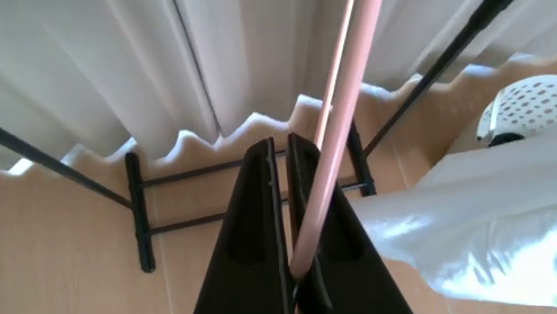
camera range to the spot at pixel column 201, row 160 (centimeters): 120.8
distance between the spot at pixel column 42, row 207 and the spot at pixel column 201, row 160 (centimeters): 54.6
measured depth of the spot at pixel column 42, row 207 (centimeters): 112.7
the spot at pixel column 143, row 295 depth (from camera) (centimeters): 105.6
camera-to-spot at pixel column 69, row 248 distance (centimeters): 109.1
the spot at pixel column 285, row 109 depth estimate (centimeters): 116.6
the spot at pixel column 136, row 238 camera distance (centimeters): 109.6
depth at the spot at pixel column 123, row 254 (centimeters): 109.2
